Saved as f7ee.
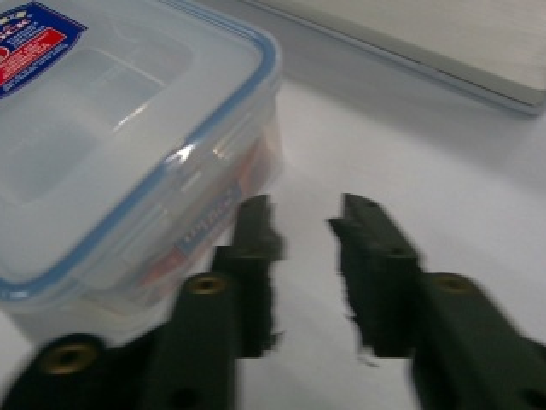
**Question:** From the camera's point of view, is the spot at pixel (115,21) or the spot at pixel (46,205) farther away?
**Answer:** The spot at pixel (115,21) is further away.

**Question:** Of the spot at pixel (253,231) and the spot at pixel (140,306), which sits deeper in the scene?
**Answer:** The spot at pixel (140,306) is more distant.

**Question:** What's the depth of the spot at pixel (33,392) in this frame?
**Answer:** 52 millimeters.

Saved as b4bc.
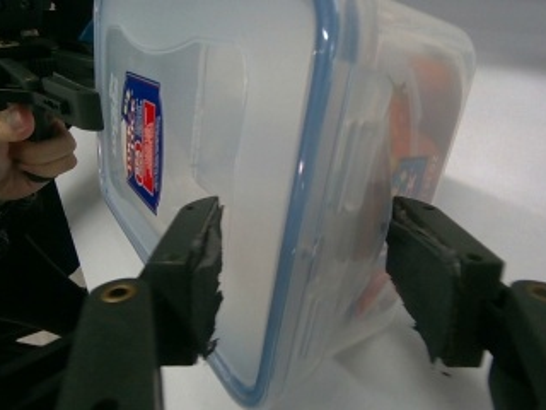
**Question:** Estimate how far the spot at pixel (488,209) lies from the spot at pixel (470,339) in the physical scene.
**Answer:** I'd say 94 millimeters.

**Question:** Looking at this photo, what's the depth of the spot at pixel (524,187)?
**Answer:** I'd estimate 144 millimeters.

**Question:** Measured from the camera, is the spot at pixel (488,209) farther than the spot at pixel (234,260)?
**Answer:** Yep

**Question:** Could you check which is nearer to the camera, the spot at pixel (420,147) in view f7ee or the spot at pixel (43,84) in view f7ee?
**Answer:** The spot at pixel (43,84) in view f7ee is closer to the camera.

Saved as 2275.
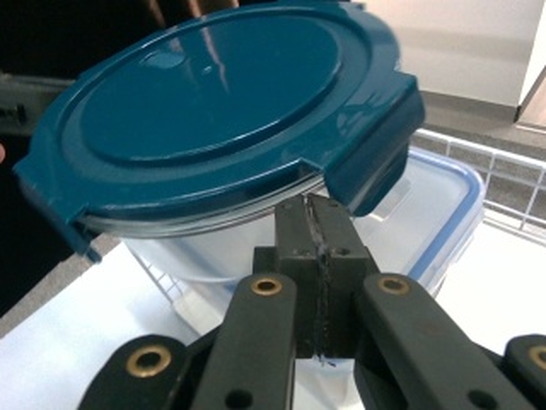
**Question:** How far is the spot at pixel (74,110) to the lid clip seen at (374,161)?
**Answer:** 149 millimeters or so.

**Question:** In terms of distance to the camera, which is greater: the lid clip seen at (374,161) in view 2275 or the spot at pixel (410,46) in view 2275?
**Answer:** The spot at pixel (410,46) in view 2275.

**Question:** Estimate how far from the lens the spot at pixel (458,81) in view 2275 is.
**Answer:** Roughly 1616 millimeters.

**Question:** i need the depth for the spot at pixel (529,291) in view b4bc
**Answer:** Close to 65 millimeters.

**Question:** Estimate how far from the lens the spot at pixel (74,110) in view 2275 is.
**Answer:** Roughly 181 millimeters.

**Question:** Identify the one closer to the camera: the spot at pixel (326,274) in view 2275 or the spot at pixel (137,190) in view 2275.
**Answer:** The spot at pixel (326,274) in view 2275 is closer to the camera.

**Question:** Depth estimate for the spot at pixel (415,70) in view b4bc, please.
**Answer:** Depth: 92 millimeters.

